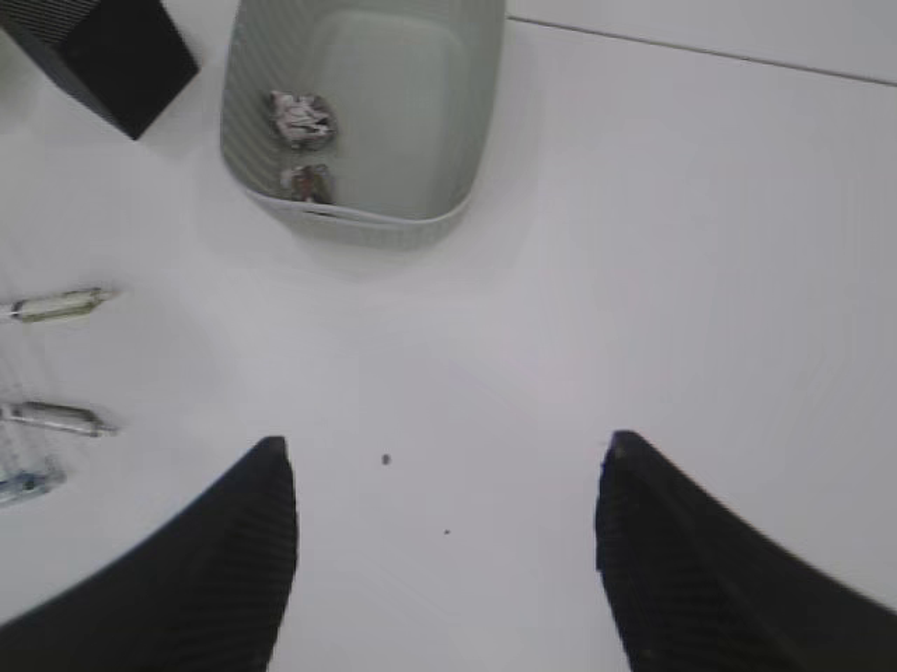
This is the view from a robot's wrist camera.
From the fingertips, how far forward (along the gripper axis) is the grey pen @ (45, 416)? Reply in plain English.
Answer: Close to 27.2cm.
how far do the fingers have to go forward to get to the pen holder @ (117, 55)
Reply in plain English.
Answer: That'd be 35.3cm.
Report the pen holder @ (117, 55)'s offset above or below the gripper's aim line in the gripper's frame. Reply in plain English.
Answer: Estimate: 3.9cm up.
Work out how far left or right the grey pen @ (45, 416) is from the claw. Reply in plain English.
Answer: Something like 24.3cm to the left.
Measure the sideways offset of the pen holder @ (117, 55) from the jaws. Reply in plain English.
Answer: 19.2cm to the left, more or less.
